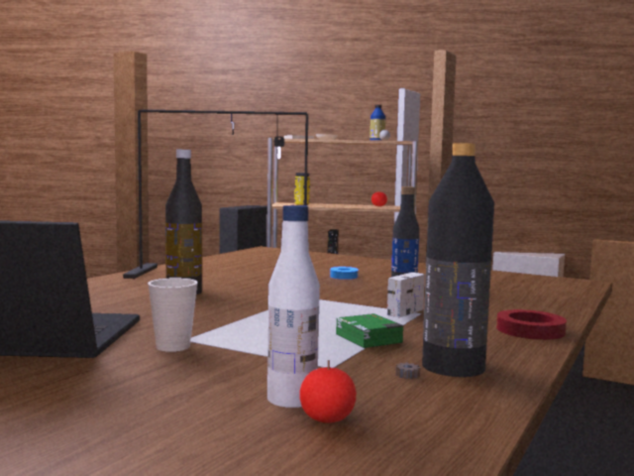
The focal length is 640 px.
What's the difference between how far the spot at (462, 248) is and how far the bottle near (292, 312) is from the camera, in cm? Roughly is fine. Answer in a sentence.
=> The spot at (462, 248) is farther by 11 cm.
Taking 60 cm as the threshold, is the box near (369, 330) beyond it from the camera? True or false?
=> true
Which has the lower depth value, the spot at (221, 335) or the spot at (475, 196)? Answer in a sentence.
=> That's the spot at (475, 196).
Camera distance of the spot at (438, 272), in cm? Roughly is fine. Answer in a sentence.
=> It's roughly 85 cm from the lens.
